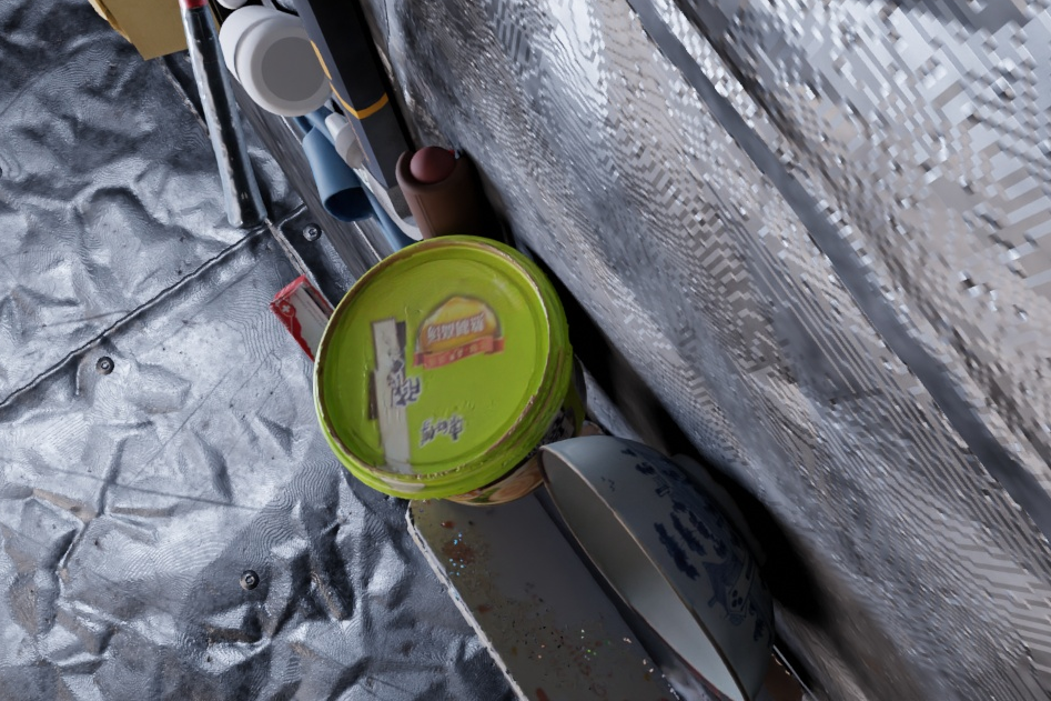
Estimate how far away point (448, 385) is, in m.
0.52
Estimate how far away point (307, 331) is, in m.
0.90
